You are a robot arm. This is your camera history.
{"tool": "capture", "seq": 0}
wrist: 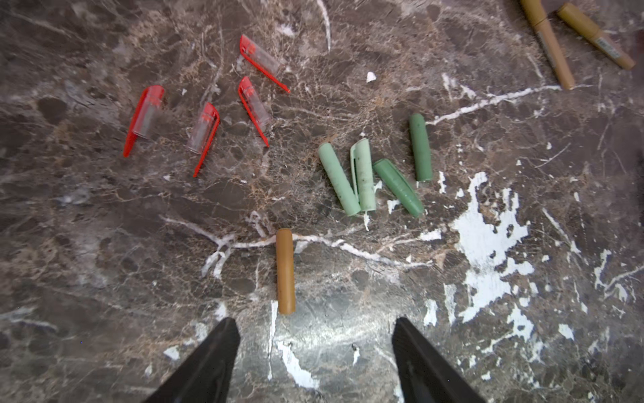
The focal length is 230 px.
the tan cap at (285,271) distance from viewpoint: 16.7 cm.
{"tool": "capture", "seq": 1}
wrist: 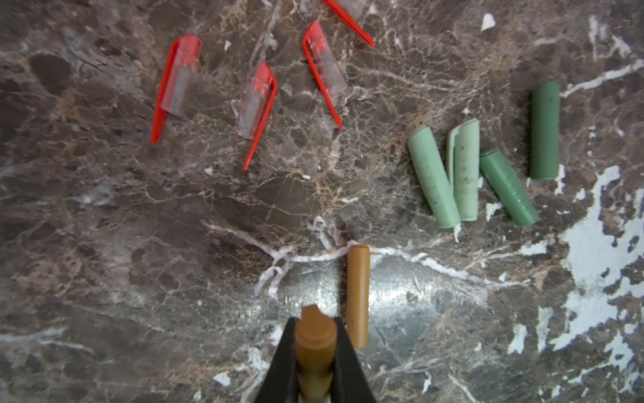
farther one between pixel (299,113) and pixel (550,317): Pixel (550,317).
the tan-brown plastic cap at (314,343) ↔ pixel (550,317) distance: 22.5 cm.
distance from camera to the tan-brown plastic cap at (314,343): 6.3 cm.
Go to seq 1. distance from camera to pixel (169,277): 12.5 cm.
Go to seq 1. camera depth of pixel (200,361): 13.4 cm.
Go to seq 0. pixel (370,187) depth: 19.0 cm.
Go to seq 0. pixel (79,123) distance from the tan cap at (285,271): 17.0 cm.
